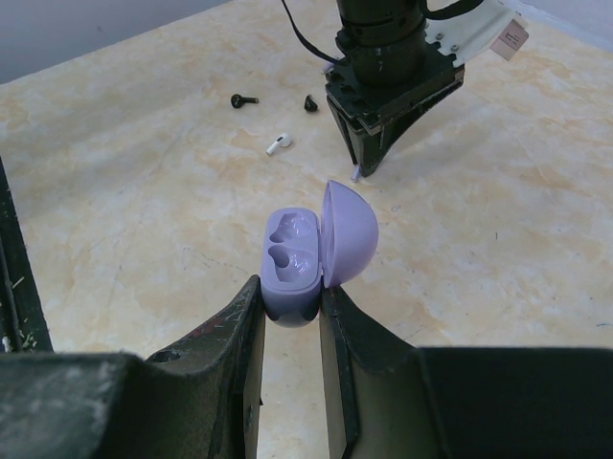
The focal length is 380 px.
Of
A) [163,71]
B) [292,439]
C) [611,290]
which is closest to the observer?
[292,439]

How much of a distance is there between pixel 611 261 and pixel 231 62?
19.33 inches

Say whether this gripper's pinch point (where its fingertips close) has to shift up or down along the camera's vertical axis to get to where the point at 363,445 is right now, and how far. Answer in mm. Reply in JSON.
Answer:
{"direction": "down", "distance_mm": 17}

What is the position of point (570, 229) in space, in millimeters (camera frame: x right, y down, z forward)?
(234, -2, 329)

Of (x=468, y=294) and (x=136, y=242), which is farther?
(x=136, y=242)

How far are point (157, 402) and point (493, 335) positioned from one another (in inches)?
11.49

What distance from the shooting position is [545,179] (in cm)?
36.4

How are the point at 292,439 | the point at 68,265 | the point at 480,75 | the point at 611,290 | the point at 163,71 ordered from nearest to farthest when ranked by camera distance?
1. the point at 292,439
2. the point at 611,290
3. the point at 68,265
4. the point at 480,75
5. the point at 163,71

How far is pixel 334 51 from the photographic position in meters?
0.52

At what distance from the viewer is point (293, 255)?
130 millimetres

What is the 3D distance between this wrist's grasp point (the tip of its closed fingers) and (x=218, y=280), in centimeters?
18.9

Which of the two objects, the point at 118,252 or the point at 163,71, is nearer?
the point at 118,252

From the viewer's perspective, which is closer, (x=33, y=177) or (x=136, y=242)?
(x=136, y=242)

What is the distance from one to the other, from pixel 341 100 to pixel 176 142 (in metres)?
0.22

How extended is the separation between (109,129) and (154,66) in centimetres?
13.5

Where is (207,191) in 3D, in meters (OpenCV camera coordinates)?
(-0.101, -0.042, 0.383)

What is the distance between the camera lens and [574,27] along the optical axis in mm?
511

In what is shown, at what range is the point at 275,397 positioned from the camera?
0.872ft

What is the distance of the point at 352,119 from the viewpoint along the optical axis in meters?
0.30

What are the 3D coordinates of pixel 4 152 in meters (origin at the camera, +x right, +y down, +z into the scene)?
(-0.360, -0.096, 0.442)

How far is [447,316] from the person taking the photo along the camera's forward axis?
0.29m

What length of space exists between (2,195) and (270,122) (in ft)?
1.00

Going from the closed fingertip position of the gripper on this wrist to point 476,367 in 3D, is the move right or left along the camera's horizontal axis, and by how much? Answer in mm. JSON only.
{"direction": "right", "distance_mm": 19}

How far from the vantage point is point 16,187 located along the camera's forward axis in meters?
0.41

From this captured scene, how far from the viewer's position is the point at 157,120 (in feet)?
1.50

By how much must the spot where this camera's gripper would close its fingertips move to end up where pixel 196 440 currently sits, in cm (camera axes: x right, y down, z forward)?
(-1.3, 1.1, -9.3)

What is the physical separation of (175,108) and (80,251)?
0.21 metres
